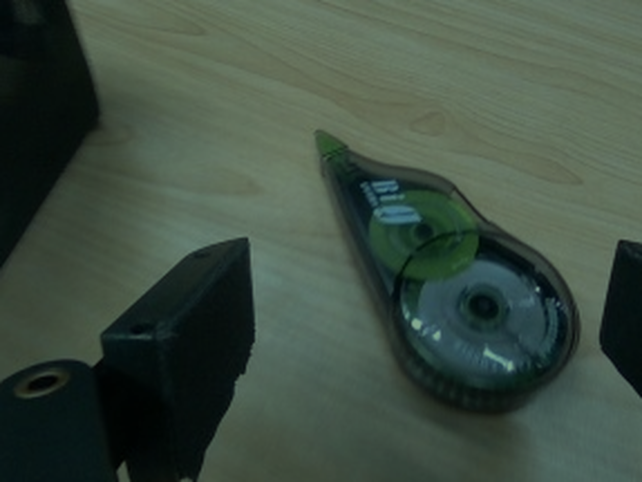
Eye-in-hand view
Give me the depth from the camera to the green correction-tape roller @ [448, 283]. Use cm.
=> 12.4
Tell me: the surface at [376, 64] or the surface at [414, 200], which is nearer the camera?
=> surface at [414, 200]
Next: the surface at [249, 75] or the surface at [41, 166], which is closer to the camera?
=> surface at [41, 166]
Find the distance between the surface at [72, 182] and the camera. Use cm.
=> 16.5
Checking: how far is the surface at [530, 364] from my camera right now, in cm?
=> 11.0
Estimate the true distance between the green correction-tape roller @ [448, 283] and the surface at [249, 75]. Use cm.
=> 12.2
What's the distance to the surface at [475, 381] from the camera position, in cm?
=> 11.2
